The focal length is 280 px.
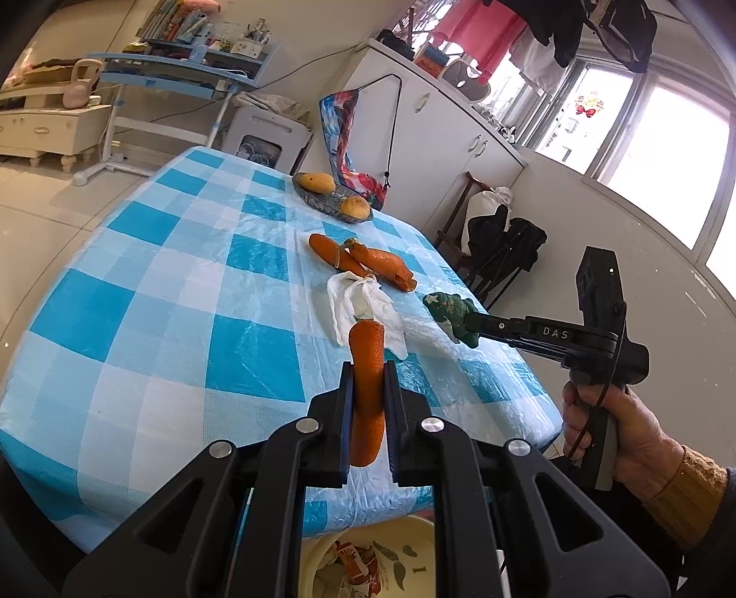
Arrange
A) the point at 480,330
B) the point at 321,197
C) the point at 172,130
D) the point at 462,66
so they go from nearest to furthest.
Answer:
the point at 480,330 < the point at 321,197 < the point at 172,130 < the point at 462,66

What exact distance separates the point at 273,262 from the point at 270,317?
0.071m

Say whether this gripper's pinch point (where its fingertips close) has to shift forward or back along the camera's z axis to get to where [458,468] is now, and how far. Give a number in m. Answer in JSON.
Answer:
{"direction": "back", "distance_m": 0.072}

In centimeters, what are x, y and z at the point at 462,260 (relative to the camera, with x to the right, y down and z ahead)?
(49.8, -19.8, 139.2)

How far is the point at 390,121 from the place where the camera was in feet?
3.810

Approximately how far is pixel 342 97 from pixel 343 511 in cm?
133.8

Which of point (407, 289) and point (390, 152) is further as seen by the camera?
point (390, 152)

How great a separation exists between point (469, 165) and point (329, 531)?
1.699 m

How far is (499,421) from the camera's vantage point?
21.9 centimetres

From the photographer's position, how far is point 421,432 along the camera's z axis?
7.5 centimetres

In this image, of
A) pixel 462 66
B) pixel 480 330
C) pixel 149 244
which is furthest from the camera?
pixel 462 66

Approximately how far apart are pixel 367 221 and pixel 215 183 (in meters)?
0.265

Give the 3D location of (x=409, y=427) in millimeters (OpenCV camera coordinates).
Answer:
(13, 39, 80)

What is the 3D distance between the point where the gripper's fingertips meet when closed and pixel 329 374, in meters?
0.051

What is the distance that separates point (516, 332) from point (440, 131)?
1.401 metres

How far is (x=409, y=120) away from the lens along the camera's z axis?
1.180 meters

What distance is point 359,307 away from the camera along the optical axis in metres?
0.242

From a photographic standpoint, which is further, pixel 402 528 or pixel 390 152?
pixel 390 152

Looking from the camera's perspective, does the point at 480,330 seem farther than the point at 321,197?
No

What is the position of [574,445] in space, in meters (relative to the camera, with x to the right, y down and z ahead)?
(0.177, 0.124, 0.168)

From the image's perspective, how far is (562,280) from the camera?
1.187 metres

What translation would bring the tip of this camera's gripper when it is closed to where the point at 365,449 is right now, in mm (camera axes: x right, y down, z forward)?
(0, 30, -21)

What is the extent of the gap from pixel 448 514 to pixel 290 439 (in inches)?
1.81

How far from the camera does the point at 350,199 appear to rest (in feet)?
1.421

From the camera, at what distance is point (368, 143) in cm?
120.6

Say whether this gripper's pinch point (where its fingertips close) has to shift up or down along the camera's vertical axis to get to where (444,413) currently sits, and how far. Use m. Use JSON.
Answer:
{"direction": "down", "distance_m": 0.052}

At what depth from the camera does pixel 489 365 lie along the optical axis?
0.293m
